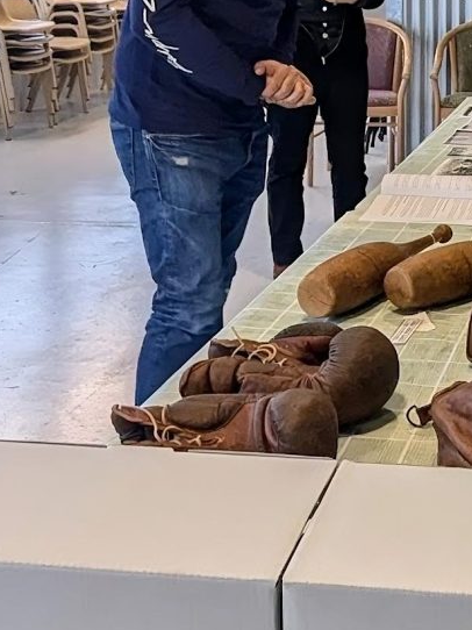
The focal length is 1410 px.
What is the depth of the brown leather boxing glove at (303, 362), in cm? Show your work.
Endpoints: (209, 348), (397, 387)
Real size ≈ 23.7 cm
Size in pixels = √((397 − 209)² + (387 − 348)²) = 192 px
Depth = focal length × real size ÷ size in pixels = 1410 × 23.7 ÷ 192 = 174.0 cm
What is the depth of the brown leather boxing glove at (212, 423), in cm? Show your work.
Endpoints: (111, 414), (338, 424)
Real size ≈ 24.5 cm
Size in pixels = √((338 − 111)² + (424 − 414)²) = 227 px
Depth = focal length × real size ÷ size in pixels = 1410 × 24.5 ÷ 227 = 152.2 cm
